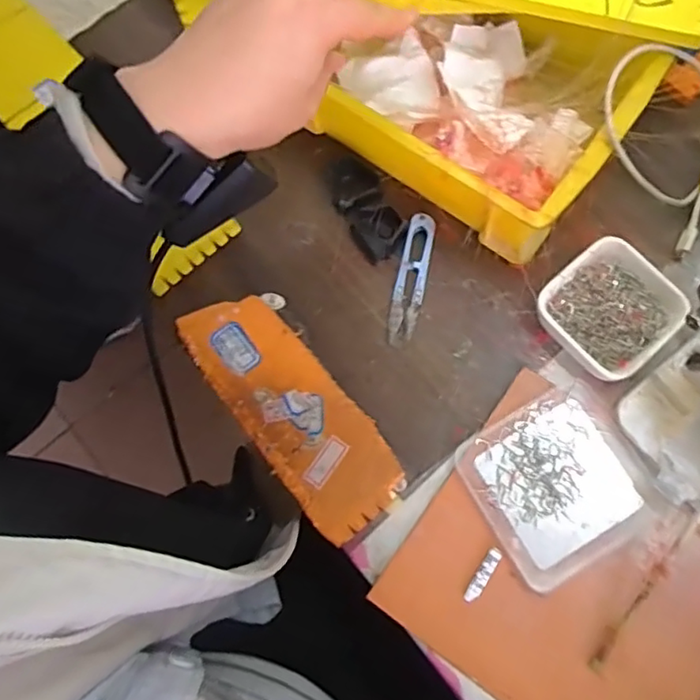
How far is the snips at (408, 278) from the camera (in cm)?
44.0
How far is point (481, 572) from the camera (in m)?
0.38
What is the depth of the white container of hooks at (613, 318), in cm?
41.9
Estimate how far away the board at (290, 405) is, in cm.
41.3
